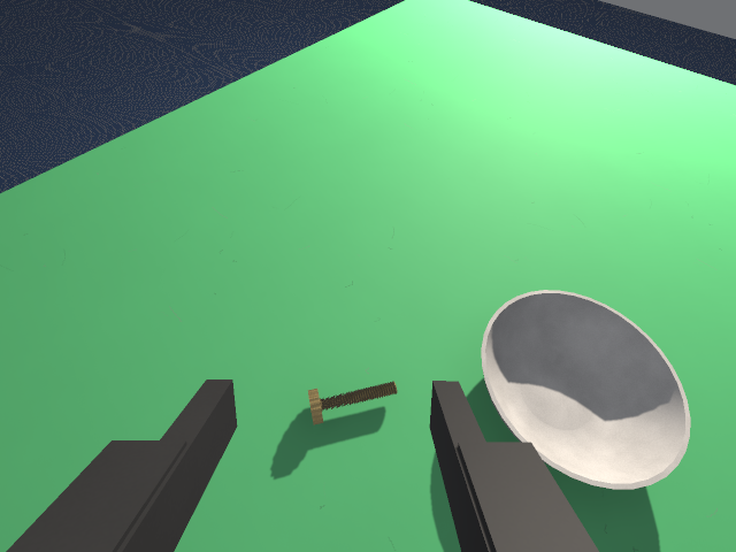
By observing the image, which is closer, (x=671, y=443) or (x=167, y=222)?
(x=671, y=443)

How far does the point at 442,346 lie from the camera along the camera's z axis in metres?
0.313

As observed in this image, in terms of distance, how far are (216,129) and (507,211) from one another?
372 mm

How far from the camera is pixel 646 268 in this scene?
37.8 cm

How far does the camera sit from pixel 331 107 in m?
0.516

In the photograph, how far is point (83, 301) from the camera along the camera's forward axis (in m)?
0.316

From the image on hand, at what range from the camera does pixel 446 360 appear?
30.5 centimetres

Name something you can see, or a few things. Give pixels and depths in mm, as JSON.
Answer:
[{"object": "bolt", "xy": [347, 398], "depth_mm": 266}, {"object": "bowl", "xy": [585, 389], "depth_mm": 294}]

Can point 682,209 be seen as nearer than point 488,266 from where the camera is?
No

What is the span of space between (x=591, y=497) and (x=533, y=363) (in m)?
0.096

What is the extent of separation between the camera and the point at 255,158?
1.450 ft

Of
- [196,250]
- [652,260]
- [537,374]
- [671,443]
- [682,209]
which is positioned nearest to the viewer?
[671,443]

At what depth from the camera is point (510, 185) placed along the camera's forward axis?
441mm

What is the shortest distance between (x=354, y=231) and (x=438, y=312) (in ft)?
0.398

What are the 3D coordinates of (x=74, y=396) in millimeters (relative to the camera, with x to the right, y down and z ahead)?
(-216, 88, 271)

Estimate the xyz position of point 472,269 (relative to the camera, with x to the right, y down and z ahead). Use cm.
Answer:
(10.2, -0.6, 36.3)

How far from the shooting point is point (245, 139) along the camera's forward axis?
1.514 feet

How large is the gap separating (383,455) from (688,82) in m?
0.796
